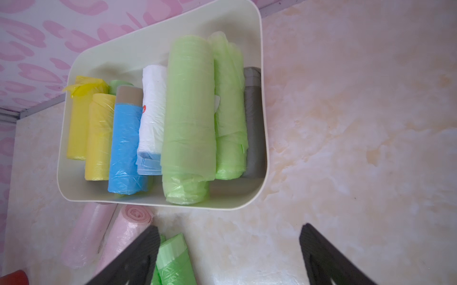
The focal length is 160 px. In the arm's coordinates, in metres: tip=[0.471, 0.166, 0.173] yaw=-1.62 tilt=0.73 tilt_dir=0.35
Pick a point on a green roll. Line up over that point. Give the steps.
Green roll: at (229, 65)
Going straight down, the gripper lands at: (262, 200)
Offset right in the image ≈ -0.020 m
Offset up in the image ≈ 0.152 m
Image right, in the arm's axes = (cos(yaw), sin(yaw)) = (cos(-1.62), sin(-1.62)) = (-0.049, -0.999)
Image up, in the arm's axes = (-sin(yaw), cos(yaw)) = (0.999, -0.049)
Move = offset right * image right + offset up * image up = -0.020 * (-0.049, -0.999) + 0.152 * (0.999, -0.049) = (0.153, 0.013) m
New position = tip + move = (0.471, 0.166) + (0.153, 0.013) = (0.624, 0.179) m
Distance to move = sqrt(0.153^2 + 0.013^2) = 0.154 m
Lined up before moving (within 0.02 m)? 0.154 >= 0.02, so no
